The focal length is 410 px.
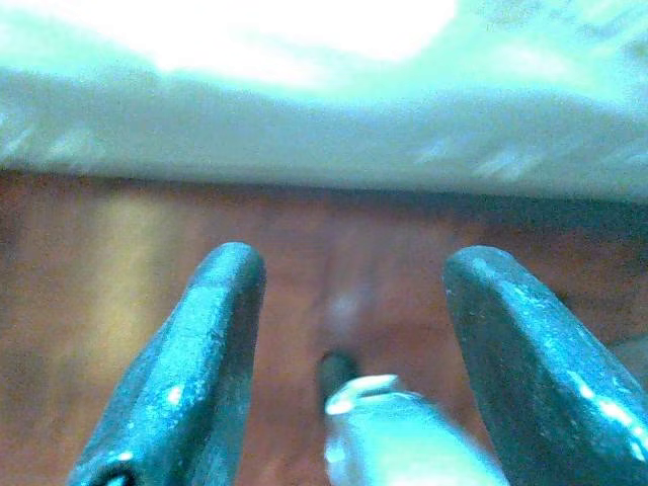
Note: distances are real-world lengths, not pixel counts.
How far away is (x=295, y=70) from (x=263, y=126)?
0.065 m

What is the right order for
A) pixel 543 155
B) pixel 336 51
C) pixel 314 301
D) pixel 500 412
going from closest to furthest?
pixel 500 412, pixel 336 51, pixel 543 155, pixel 314 301

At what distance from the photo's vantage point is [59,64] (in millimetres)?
275

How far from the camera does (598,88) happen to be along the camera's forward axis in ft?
0.831

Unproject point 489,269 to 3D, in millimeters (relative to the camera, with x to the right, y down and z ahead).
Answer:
(34, 5, 83)

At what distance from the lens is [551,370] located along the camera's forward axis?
0.195ft

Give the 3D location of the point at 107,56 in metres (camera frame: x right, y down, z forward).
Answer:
(-0.141, -0.123, 0.265)

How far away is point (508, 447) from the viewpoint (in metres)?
0.073

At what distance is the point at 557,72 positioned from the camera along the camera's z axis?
244 millimetres

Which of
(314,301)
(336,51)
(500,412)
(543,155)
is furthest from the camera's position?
(314,301)

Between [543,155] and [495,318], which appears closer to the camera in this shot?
[495,318]

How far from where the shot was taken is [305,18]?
0.241m

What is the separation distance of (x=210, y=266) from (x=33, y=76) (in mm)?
302

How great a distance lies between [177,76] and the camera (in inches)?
10.65

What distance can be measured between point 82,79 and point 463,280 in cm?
30.5

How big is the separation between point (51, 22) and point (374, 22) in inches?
7.90

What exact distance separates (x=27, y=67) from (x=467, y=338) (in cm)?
33.5

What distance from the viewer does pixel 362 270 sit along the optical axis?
2.152ft

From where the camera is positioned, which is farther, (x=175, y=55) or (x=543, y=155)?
(x=543, y=155)

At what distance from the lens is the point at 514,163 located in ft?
1.132

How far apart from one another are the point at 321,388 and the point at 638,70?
1.805ft

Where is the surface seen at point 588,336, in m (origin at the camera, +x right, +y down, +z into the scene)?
(0.041, 0.014, 0.063)
